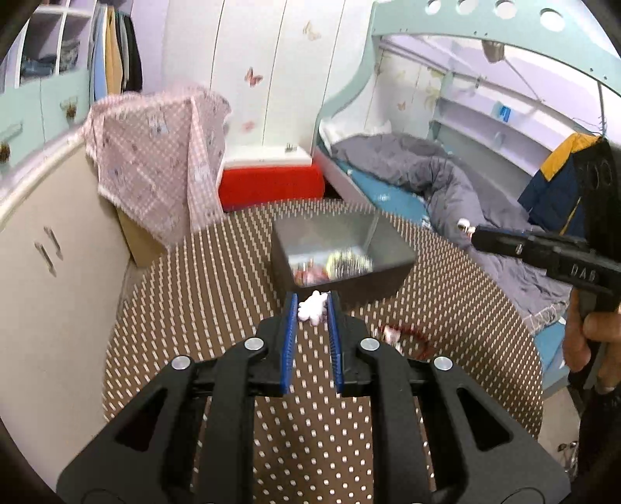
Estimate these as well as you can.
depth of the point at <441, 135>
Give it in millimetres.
The depth is 1867 mm.
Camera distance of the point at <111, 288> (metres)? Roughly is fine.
About 0.76 m from the camera.
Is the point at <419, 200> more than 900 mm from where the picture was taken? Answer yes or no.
Yes.
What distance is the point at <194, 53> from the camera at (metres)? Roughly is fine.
Looks like 1.01 m.
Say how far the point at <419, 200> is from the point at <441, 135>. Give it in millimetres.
Straight line: 1228 mm.
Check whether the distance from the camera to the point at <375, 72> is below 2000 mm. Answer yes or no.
Yes.
